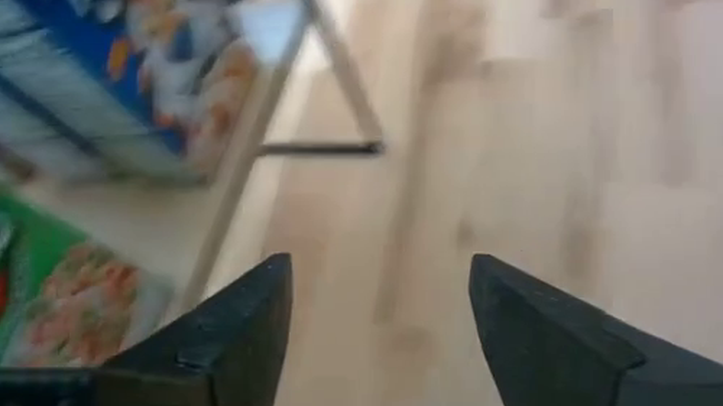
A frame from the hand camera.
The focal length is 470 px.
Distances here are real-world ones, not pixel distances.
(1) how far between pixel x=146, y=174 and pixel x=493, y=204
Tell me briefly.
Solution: I get 0.215 meters.
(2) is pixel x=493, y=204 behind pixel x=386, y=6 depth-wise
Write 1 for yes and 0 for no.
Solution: 0
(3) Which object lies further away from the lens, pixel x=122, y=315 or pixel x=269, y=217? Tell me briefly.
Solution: Probably pixel x=269, y=217.
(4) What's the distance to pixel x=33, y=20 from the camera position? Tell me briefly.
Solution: Approximately 0.122 meters.
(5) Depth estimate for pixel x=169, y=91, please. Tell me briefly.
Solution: 0.167 meters, roughly.
